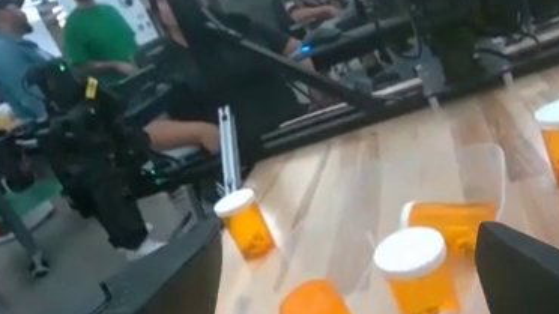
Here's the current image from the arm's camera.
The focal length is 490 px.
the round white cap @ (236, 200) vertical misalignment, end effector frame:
down by 6.5in
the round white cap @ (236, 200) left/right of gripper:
left
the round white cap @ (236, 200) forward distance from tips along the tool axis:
14.6in
